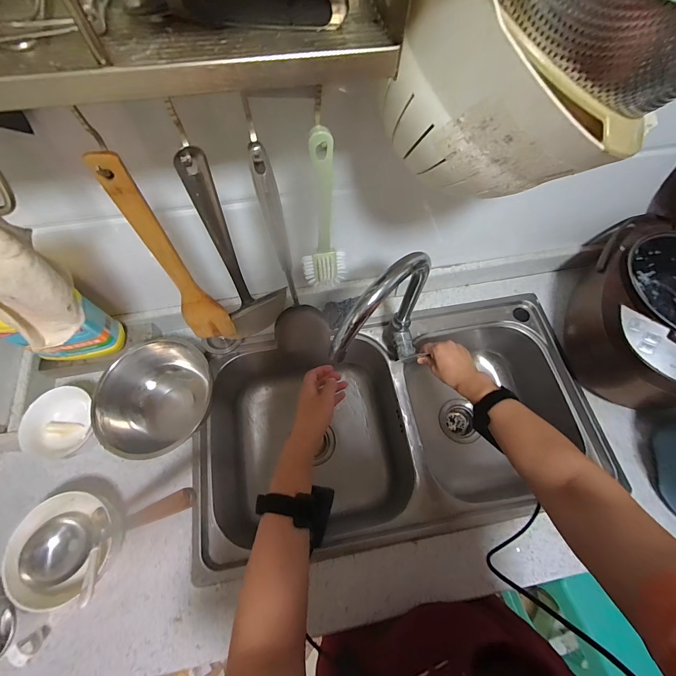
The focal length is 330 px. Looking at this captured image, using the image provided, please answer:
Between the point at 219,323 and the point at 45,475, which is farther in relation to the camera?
the point at 45,475

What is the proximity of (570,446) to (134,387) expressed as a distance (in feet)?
2.26

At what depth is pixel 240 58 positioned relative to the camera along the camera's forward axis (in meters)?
0.22

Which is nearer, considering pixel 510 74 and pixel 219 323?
pixel 510 74

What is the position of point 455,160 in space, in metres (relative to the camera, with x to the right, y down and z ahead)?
(0.090, -0.137, 0.255)

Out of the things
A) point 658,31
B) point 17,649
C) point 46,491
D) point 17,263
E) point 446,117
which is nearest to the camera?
point 658,31

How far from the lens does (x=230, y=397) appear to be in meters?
0.77

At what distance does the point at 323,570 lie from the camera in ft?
1.78

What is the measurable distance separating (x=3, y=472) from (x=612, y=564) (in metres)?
0.91

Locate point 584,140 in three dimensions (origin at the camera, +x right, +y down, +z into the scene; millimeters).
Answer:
(152, -122, 204)

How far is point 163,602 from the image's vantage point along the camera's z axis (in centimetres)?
52.0

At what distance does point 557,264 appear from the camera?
2.479 ft

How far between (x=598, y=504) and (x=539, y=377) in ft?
1.50

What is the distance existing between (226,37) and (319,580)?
0.67 metres

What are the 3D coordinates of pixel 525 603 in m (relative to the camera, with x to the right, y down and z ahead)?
(0.568, 0.805, 1.007)

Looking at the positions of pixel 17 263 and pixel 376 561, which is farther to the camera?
pixel 376 561

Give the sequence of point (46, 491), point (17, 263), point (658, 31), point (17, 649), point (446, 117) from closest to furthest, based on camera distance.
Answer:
point (658, 31) → point (446, 117) → point (17, 263) → point (17, 649) → point (46, 491)

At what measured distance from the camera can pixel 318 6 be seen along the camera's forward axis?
221 millimetres

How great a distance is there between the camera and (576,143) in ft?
0.68

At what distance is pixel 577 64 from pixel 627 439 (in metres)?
0.70

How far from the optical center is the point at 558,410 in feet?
2.31

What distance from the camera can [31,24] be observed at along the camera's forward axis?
21.8 centimetres

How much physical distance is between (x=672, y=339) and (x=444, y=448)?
0.47 m
